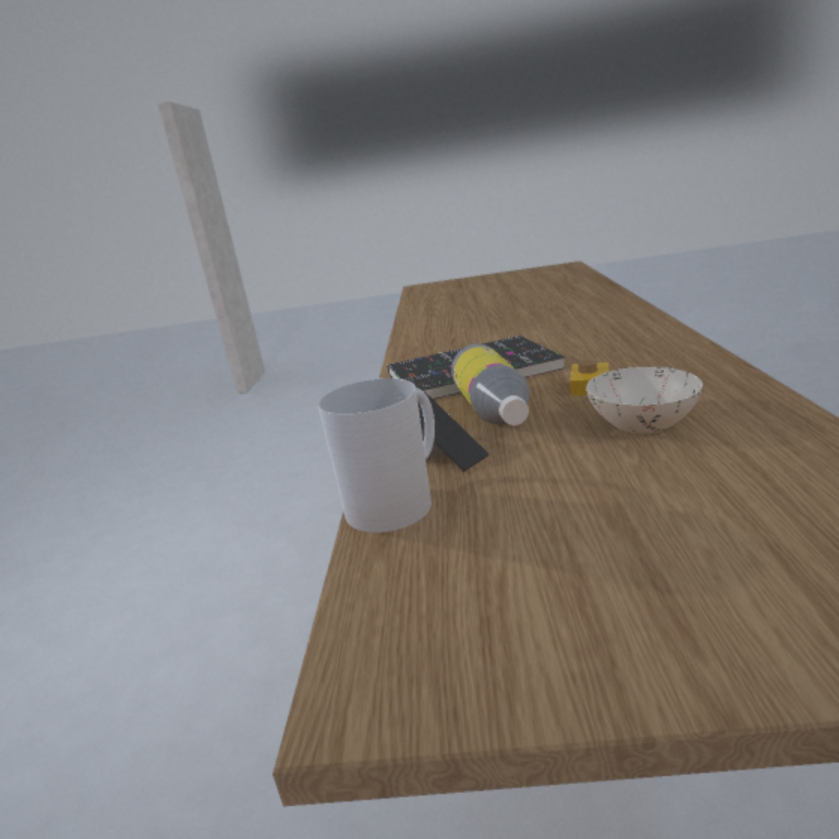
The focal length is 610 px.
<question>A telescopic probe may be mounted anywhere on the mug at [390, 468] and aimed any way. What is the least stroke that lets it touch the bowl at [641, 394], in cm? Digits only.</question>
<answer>17.5</answer>
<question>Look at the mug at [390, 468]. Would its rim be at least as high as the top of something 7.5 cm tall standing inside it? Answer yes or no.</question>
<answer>Yes.</answer>
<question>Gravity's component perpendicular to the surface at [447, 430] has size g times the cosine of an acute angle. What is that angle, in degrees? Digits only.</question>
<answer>35</answer>
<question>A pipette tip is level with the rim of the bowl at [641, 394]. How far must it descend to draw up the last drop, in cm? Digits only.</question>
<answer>4.3</answer>
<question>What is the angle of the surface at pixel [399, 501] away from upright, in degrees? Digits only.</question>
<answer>1</answer>
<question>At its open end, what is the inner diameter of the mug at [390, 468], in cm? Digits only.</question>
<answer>8.5</answer>
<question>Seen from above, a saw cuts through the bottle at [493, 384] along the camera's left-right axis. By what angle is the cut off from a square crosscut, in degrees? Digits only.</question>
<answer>6</answer>
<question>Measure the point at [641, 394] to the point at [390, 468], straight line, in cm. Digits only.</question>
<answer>34.5</answer>
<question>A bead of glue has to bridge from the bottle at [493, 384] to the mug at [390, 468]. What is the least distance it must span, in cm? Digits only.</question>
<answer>8.9</answer>
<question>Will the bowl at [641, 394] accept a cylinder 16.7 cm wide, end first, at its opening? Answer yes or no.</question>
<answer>No.</answer>
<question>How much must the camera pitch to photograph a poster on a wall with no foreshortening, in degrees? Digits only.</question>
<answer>22</answer>
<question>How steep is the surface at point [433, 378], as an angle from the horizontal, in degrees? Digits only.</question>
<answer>0</answer>
